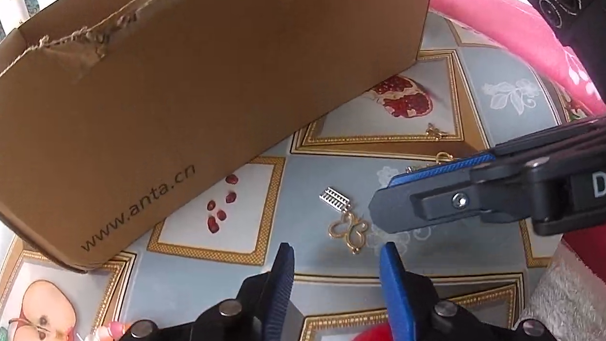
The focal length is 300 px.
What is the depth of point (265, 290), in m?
0.088
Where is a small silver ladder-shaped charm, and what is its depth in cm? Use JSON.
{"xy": [335, 199], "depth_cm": 15.8}
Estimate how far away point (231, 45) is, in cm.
11.2
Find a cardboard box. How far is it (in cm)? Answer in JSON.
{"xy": [197, 88], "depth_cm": 11.4}
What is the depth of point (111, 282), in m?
0.121
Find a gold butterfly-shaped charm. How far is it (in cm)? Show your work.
Location: (348, 232)
Endpoints: (328, 231), (353, 212)
Span in pixels = sqrt((353 - 328)^2 + (231 - 212)^2) = 31 px
Real span ≈ 1.6 cm
Distance = focal length * real span / span in pixels = 300 * 1.6 / 31 = 15.5 cm
